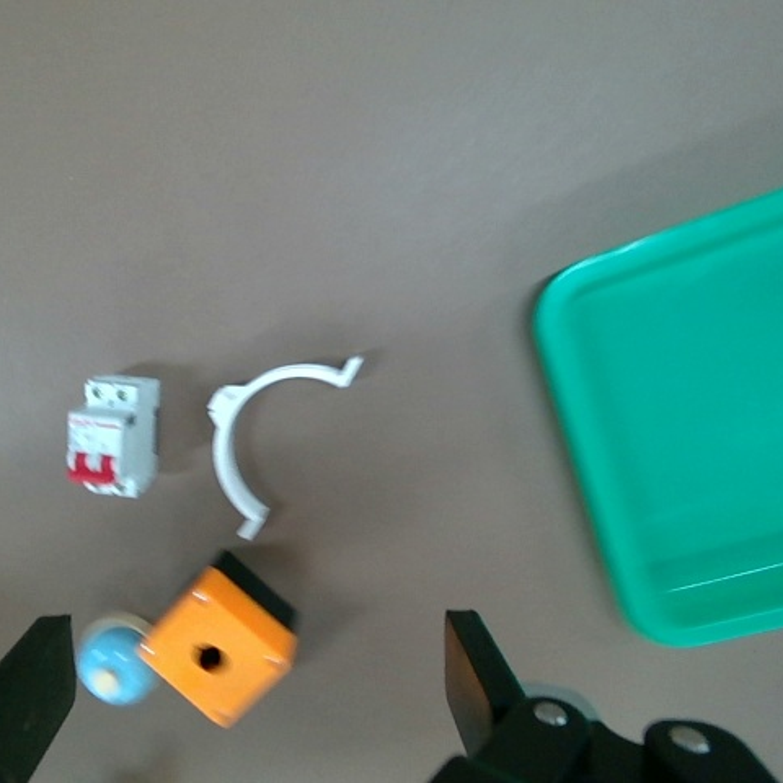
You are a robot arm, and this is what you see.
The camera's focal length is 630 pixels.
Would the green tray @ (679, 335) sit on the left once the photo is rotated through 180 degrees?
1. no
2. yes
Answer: 2. yes
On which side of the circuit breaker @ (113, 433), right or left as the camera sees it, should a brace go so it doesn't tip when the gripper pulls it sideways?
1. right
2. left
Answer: 1. right
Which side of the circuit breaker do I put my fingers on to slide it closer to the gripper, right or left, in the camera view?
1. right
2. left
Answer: 2. left
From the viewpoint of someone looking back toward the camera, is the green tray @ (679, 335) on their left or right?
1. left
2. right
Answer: 1. left
